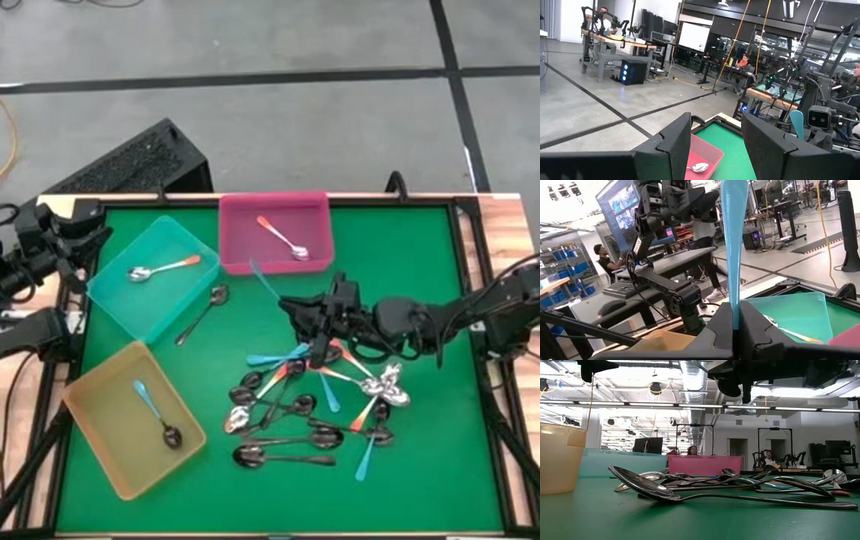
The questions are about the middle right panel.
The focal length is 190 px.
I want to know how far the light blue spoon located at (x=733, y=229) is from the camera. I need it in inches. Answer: About 3.8 in from the camera.
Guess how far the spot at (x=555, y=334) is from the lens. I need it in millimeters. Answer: 515 mm, roughly.
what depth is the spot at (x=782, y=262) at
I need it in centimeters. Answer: Estimated at 338.5 cm.
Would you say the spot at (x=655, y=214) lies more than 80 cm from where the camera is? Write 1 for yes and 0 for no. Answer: 0
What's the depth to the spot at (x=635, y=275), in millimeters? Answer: Somewhere near 721 mm.
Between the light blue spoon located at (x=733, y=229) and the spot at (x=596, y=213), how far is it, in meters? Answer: I'd say 5.196 m.
